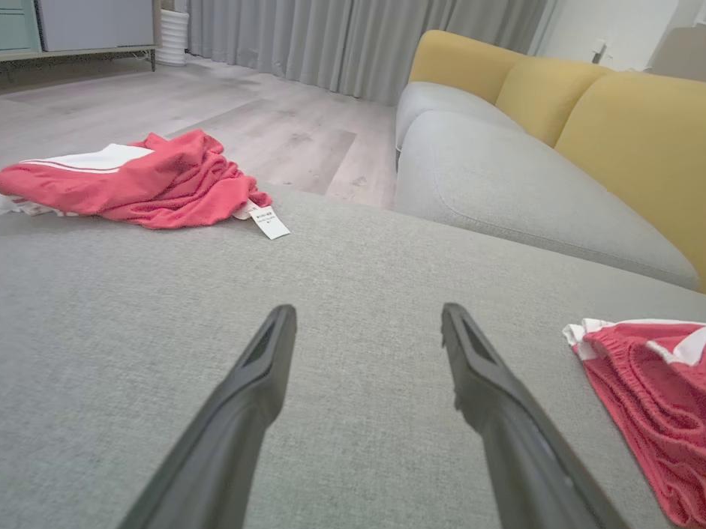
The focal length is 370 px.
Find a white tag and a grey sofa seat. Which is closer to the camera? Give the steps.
White tag: pixel (265, 218), depth ≈ 34.4 cm
Grey sofa seat: pixel (488, 182), depth ≈ 73.4 cm
Compare the depths: 34.4 < 73.4
Closer to the camera: white tag
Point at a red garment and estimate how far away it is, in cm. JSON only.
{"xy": [161, 184], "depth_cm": 32.7}
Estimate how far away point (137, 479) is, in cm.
16.5
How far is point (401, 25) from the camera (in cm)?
314.4
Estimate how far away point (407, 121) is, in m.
1.70
